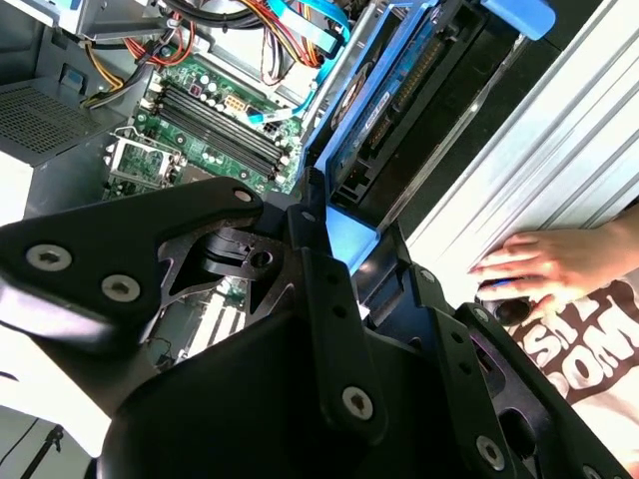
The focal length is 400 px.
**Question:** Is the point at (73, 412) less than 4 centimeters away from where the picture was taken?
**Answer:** no

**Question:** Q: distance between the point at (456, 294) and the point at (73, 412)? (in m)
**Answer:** 0.510 meters

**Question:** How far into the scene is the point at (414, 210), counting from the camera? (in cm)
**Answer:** 27.0 centimeters

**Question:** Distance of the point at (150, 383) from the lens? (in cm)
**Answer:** 6.1 centimeters

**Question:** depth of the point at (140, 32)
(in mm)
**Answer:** 306 millimeters

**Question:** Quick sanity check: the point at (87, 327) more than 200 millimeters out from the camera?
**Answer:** no

